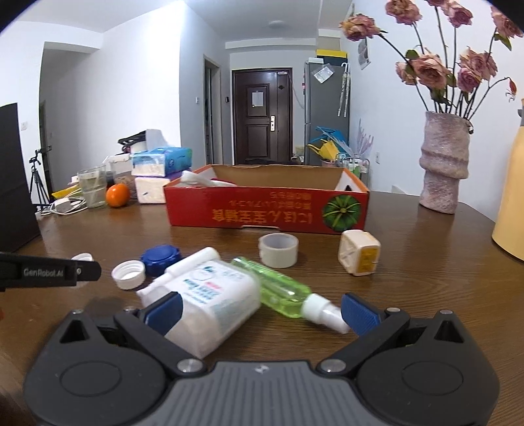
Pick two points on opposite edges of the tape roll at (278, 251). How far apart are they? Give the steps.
Actual size ≈ 4.7 cm
Edge pixels: (258, 250), (298, 250)
Size in the image = 298 - 258 = 40 px
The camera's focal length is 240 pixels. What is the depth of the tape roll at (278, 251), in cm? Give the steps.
Distance = focal length * actual size / size in the image = 240 * 4.7 / 40 = 28.2 cm
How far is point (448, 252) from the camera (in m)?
0.306
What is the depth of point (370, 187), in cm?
189.8
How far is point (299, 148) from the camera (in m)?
4.376
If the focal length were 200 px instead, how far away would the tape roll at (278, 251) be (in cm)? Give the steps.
Distance = focal length * actual size / size in the image = 200 * 4.7 / 40 = 23.5 cm
